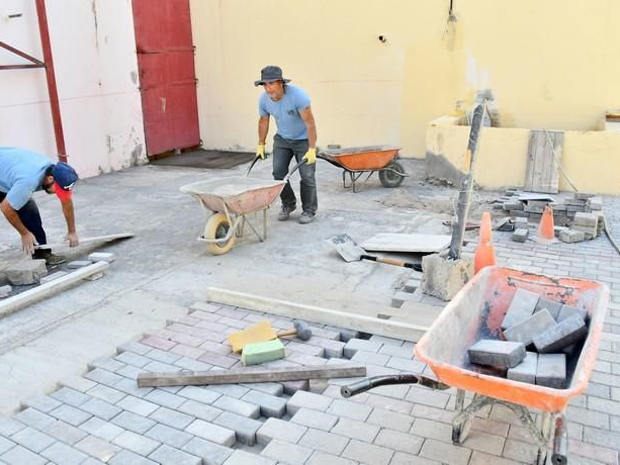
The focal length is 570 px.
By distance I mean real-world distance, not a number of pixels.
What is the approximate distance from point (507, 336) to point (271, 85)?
3.77 metres

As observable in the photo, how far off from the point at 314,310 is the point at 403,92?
21.1ft

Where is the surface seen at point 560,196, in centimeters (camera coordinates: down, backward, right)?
(-45, -713, 312)

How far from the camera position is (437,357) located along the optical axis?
2.35 meters

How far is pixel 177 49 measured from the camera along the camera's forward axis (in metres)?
10.4

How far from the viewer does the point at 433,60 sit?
9.03m

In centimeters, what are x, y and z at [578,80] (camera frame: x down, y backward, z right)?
(-217, -819, 382)

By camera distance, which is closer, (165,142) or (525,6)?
(525,6)

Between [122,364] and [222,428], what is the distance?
3.03ft

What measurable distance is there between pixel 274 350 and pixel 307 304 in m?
0.98

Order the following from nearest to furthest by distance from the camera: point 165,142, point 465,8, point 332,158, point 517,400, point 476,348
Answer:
point 517,400, point 476,348, point 332,158, point 465,8, point 165,142

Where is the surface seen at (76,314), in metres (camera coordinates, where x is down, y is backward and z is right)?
(0.61, -4.14, -1.72)

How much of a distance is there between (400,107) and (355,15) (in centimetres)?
167

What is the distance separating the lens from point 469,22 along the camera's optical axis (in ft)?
28.3

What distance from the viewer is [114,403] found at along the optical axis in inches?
115

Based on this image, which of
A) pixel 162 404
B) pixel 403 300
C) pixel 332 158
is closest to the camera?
pixel 162 404

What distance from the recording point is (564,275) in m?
4.56

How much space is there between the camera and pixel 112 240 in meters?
5.72

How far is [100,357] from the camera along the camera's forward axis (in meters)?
3.47

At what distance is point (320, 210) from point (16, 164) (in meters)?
3.47

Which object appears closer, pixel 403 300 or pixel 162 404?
pixel 162 404

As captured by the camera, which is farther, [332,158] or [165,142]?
[165,142]

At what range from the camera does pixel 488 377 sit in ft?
6.81
